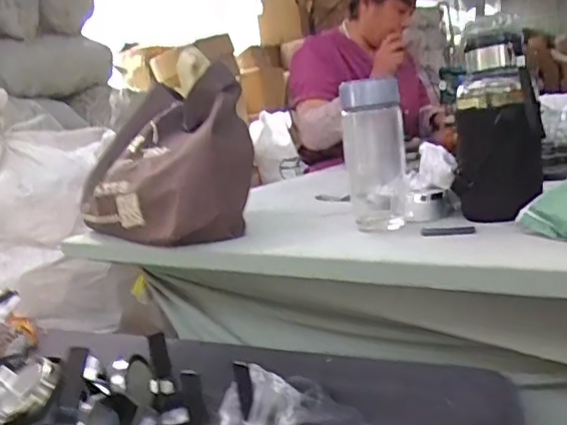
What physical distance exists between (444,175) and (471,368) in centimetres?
23.9

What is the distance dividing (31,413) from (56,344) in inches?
17.20

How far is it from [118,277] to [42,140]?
36.8 centimetres

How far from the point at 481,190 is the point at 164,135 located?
17.08 inches

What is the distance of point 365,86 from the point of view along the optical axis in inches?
26.33

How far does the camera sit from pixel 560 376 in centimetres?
69.2

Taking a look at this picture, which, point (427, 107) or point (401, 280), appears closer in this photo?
point (401, 280)

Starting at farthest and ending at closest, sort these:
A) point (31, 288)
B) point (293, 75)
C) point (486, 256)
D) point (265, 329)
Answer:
point (293, 75) > point (31, 288) > point (265, 329) > point (486, 256)

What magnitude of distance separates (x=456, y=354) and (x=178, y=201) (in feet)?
1.32

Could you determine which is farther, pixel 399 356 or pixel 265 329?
pixel 265 329

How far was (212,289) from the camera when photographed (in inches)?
36.02

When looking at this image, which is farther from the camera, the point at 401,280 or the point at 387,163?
the point at 387,163

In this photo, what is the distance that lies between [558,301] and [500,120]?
0.22 metres

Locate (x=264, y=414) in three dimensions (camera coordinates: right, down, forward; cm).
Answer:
(-2.0, 21.4, 62.5)

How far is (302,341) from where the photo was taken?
34.12 inches

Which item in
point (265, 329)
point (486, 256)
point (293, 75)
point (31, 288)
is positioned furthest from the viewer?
point (293, 75)

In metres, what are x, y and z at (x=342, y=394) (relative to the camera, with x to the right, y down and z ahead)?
(0.071, 0.220, 0.714)

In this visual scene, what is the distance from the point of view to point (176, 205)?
67.2 centimetres

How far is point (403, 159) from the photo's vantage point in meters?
0.73

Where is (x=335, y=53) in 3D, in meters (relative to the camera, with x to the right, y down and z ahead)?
(0.152, -0.468, 1.740)

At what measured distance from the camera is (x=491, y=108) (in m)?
0.67

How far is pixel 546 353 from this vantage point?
608 millimetres

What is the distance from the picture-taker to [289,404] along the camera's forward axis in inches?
24.57
